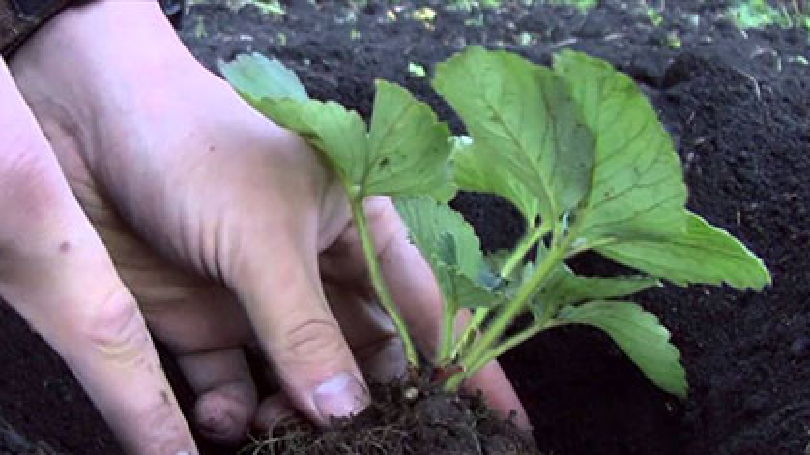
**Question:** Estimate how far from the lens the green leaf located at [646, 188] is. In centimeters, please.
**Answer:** 49.6 cm

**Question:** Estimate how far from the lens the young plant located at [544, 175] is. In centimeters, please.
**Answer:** 51.3 cm

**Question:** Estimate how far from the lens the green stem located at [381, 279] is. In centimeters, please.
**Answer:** 57.4 cm

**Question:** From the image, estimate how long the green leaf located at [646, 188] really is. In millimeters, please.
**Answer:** 73 mm

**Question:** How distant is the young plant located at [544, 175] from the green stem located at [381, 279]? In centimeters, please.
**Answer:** 7.9 cm

